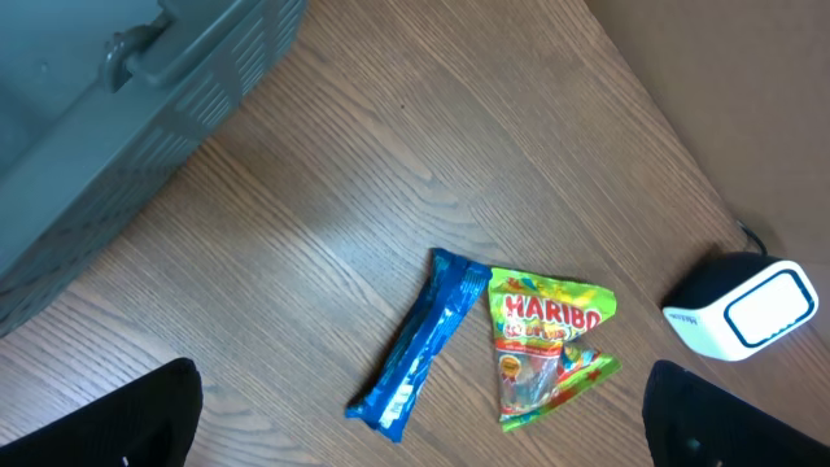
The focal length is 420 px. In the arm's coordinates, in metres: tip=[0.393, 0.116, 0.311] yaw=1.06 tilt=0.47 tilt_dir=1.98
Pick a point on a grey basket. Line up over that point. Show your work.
Grey basket: at (96, 143)
Where the gripper would land: (316, 242)
Gap right in the image: about -0.097 m
Gap up in the image: about 0.063 m
Image right, in the arm's axes = (cos(yaw), sin(yaw)) = (cos(1.06), sin(1.06)) = (0.489, 0.872)
Image up, in the arm's axes = (-sin(yaw), cos(yaw)) = (-0.872, 0.489)
Move = gap right * image right + gap up * image up = -0.097 * (0.489, 0.872) + 0.063 * (-0.872, 0.489) = (-0.102, -0.054) m
Goal = tip + move = (0.393, 0.116) + (-0.102, -0.054) = (0.291, 0.062) m
Length of the move = sqrt((-0.102)^2 + (-0.054)^2) = 0.115 m
Lined up before the move (within 0.02 m)? 0.115 >= 0.02, so no
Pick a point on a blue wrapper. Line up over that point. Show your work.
Blue wrapper: at (459, 278)
Where the gripper would land: (316, 242)
Gap right in the image: about 0.133 m
Gap up in the image: about -0.034 m
Image right, in the arm's axes = (cos(yaw), sin(yaw)) = (cos(1.06), sin(1.06)) = (0.489, 0.872)
Image up, in the arm's axes = (-sin(yaw), cos(yaw)) = (-0.872, 0.489)
Move = gap right * image right + gap up * image up = 0.133 * (0.489, 0.872) + (-0.034) * (-0.872, 0.489) = (0.095, 0.099) m
Goal = tip + move = (0.393, 0.116) + (0.095, 0.099) = (0.488, 0.215) m
Length of the move = sqrt(0.095^2 + 0.099^2) = 0.137 m
Lined up before the move (within 0.02 m)? 0.137 >= 0.02, so no
